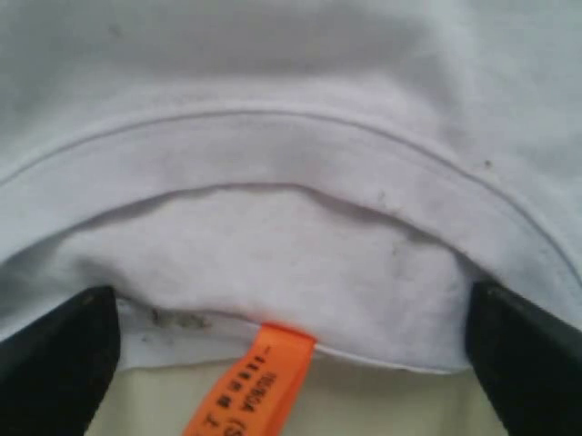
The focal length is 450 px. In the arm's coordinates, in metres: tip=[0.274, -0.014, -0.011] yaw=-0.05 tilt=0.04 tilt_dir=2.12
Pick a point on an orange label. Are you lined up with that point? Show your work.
Orange label: pixel (245, 386)
Going straight down, the gripper lands at: (295, 317)
Error right in the picture: about -0.009 m
Error up in the picture: about 0.005 m, ignoring height (the point only appears below the landing spot because of the viewpoint)
Picture right, in the arm's axes = (cos(yaw), sin(yaw)) = (cos(-0.05), sin(-0.05)) = (0.999, -0.050)
Picture up, in the arm's axes = (-sin(yaw), cos(yaw)) = (0.050, 0.999)
Move = error right * picture right + error up * picture up = -0.009 * (0.999, -0.050) + 0.005 * (0.050, 0.999) = (-0.009, 0.005) m
New position = tip + move = (0.274, -0.014) + (-0.009, 0.005) = (0.265, -0.009) m
Length of the move = sqrt((-0.009)^2 + 0.005^2) = 0.010 m
Lined up (within 0.02 m)? 0.010 < 0.02, so yes
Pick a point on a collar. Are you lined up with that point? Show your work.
Collar: pixel (273, 145)
Going straight down, the gripper lands at: (295, 317)
Error right in the picture: about -0.005 m
Error up in the picture: about 0.046 m
Picture right, in the arm's axes = (cos(yaw), sin(yaw)) = (cos(-0.05), sin(-0.05)) = (0.999, -0.050)
Picture up, in the arm's axes = (-sin(yaw), cos(yaw)) = (0.050, 0.999)
Move = error right * picture right + error up * picture up = -0.005 * (0.999, -0.050) + 0.046 * (0.050, 0.999) = (-0.003, 0.046) m
New position = tip + move = (0.274, -0.014) + (-0.003, 0.046) = (0.271, 0.032) m
Length of the move = sqrt((-0.003)^2 + 0.046^2) = 0.046 m
Lined up (within 0.02 m)? 0.046 >= 0.02, so no
